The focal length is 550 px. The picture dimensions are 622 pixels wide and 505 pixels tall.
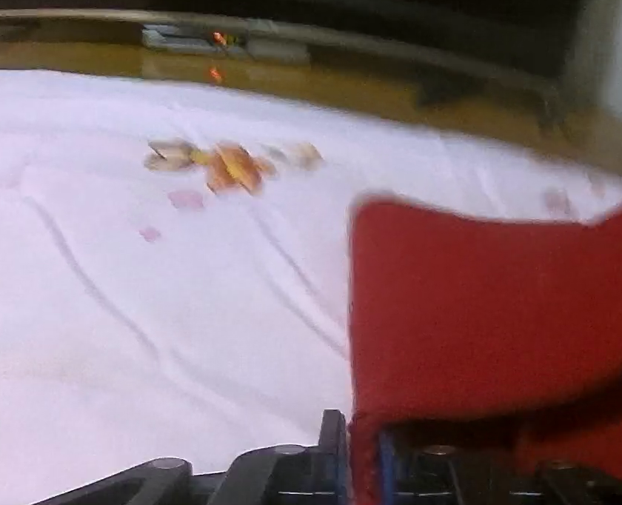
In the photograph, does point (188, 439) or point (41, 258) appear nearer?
point (188, 439)

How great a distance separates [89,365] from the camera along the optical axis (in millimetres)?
163

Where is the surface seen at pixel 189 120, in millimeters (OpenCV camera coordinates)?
(-76, -82, 336)

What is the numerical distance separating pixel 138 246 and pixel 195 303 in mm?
41

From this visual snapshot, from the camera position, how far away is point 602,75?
1.000 m

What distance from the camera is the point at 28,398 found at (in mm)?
147

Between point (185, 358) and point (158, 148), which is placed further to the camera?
point (158, 148)

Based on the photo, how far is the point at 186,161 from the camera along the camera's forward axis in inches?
11.31

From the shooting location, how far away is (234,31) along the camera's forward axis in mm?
798

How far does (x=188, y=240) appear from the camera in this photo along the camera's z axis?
229mm

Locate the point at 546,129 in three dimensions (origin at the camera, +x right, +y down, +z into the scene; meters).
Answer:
(0.355, -0.193, 0.791)

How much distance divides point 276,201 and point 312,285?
64 mm

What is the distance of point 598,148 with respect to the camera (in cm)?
77.9

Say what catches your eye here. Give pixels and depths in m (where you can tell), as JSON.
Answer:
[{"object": "red cloth", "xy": [504, 314]}, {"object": "bed", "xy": [23, 298], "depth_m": 0.181}]

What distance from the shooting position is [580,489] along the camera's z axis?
0.080 metres

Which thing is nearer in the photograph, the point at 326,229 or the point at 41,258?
the point at 41,258

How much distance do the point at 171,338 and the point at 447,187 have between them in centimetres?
20.2

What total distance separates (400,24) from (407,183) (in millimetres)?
549
